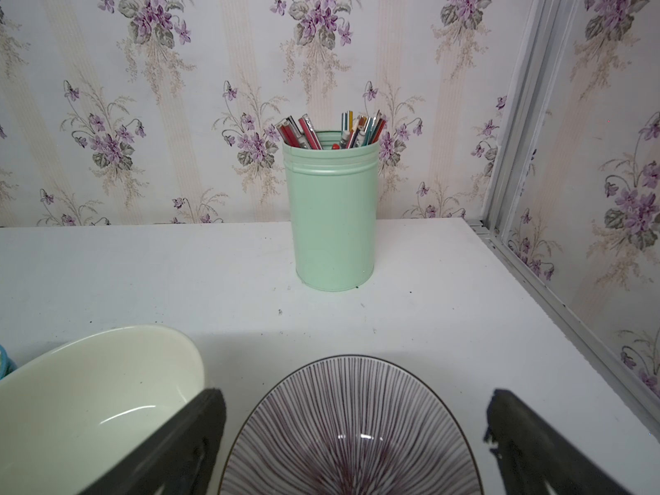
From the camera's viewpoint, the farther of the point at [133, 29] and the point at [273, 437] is the point at [133, 29].
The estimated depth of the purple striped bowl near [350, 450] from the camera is 16.8 cm.
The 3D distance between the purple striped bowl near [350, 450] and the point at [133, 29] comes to 54.7 cm.
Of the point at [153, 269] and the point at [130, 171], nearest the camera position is the point at [153, 269].
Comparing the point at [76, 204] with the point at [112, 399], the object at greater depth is the point at [76, 204].
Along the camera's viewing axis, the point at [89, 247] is 44.2 cm out.
